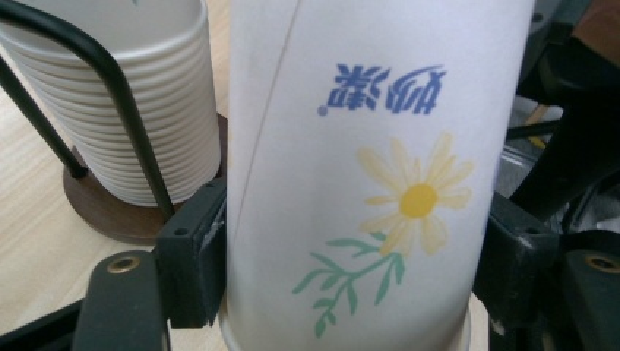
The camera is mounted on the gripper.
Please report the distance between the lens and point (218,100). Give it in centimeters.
26.0 cm from the camera.

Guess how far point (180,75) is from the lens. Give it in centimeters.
The depth is 12.6 cm.

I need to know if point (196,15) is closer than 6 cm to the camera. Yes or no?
no

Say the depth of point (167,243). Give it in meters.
Close to 0.064 m.

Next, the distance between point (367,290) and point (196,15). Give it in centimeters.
Close to 11.9 cm.

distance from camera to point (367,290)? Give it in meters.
Close to 0.056 m.

